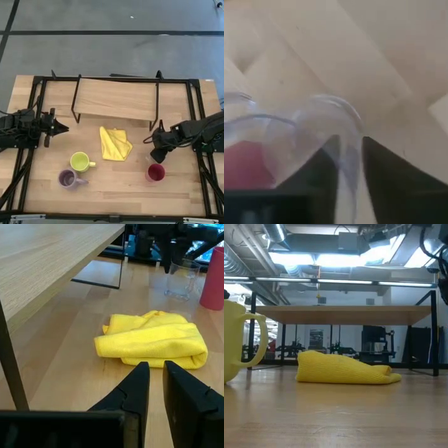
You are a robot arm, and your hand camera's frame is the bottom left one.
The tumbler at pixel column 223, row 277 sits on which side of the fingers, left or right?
right
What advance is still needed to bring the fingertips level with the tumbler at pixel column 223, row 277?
38 cm
